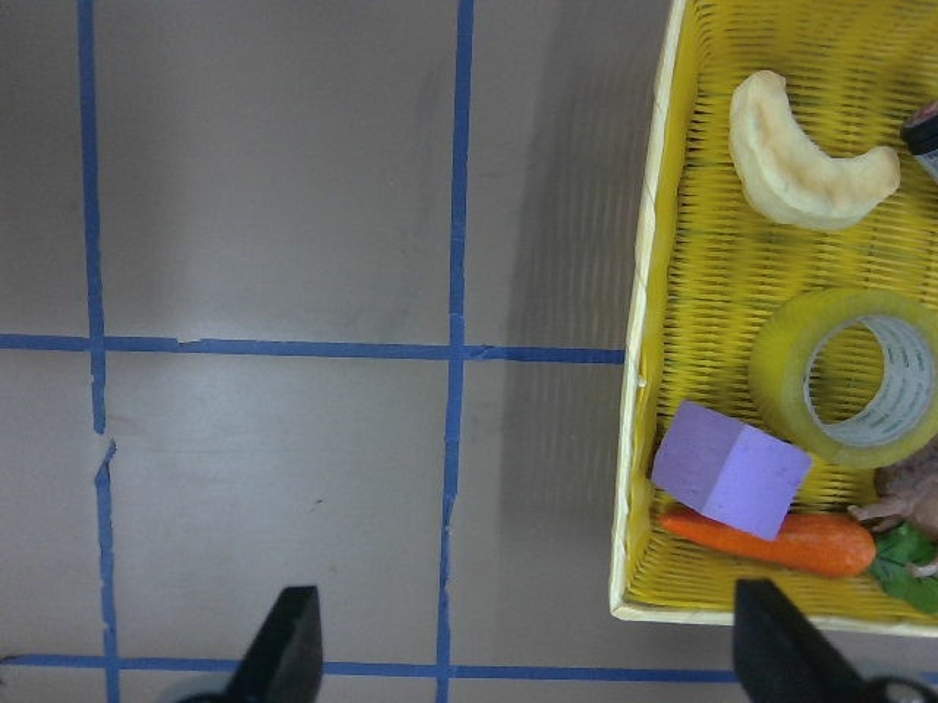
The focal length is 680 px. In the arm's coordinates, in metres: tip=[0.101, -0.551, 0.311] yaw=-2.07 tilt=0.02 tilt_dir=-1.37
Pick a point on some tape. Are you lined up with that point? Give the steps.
Tape: at (897, 423)
Going straight down, the gripper lands at: (484, 395)
Offset right in the picture ≈ 0.267 m
Offset up in the picture ≈ -0.020 m
Picture right, in the arm's axes = (cos(yaw), sin(yaw)) = (cos(-2.07), sin(-2.07)) = (-0.479, -0.878)
Picture up, in the arm's axes = (-sin(yaw), cos(yaw)) = (0.878, -0.479)
Move = offset right × picture right + offset up × picture up = 0.267 × (-0.479, -0.878) + (-0.020) × (0.878, -0.479) = (-0.145, -0.225) m
Goal = tip + move = (0.101, -0.551) + (-0.145, -0.225) = (-0.044, -0.776) m
Length of the move = √((-0.145)² + (-0.225)²) = 0.268 m
Lined up (within 0.02 m)? 0.268 ≥ 0.02, so no
